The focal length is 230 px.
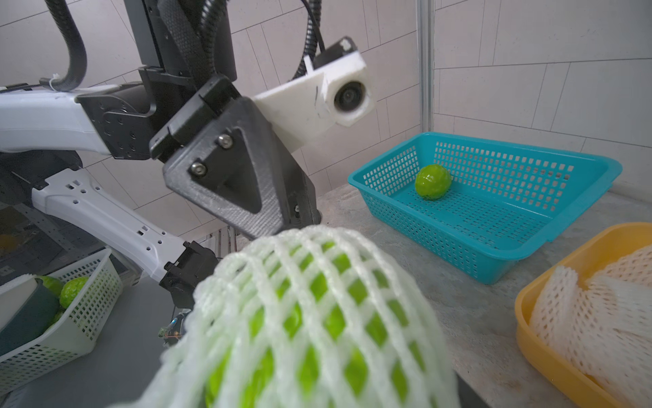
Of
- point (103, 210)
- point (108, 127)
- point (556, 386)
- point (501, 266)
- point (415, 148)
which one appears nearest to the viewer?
point (108, 127)

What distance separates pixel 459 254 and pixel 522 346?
124 mm

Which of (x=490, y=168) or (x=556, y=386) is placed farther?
(x=490, y=168)

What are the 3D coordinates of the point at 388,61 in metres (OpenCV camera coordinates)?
(0.214, -0.426, 0.674)

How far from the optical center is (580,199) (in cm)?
30.0

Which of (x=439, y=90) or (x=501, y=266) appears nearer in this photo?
(x=501, y=266)

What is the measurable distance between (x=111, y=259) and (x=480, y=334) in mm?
855

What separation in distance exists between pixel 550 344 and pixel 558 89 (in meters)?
0.471

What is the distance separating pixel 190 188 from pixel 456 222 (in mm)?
509

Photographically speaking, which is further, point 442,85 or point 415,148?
point 442,85

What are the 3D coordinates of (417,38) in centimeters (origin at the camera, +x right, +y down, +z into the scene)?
(29.7, -48.4, 66.6)

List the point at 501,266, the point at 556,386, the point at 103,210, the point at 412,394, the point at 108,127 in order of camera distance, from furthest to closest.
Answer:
the point at 103,210, the point at 501,266, the point at 556,386, the point at 108,127, the point at 412,394

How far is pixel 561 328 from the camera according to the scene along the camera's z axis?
255mm

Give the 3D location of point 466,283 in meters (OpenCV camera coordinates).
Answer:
(0.246, 0.103, 0.372)

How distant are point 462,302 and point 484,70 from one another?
21.23 inches

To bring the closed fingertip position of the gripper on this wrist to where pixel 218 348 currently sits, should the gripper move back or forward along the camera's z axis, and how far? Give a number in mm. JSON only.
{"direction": "back", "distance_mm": 37}

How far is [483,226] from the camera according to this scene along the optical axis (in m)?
0.444

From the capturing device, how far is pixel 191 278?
0.402 meters

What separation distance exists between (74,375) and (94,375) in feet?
0.184

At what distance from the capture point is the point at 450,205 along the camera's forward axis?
1.693 ft

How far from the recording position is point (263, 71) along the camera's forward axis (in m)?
0.598

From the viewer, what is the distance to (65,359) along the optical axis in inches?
18.76

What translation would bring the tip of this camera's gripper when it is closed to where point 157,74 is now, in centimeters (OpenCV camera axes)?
(-9.8, -13.2, 4.5)

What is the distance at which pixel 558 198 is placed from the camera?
39.2 centimetres

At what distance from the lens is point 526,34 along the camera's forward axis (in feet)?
1.521

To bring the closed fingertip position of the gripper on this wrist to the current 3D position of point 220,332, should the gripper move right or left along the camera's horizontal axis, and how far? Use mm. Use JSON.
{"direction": "left", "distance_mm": 26}

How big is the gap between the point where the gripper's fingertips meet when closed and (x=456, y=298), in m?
0.352
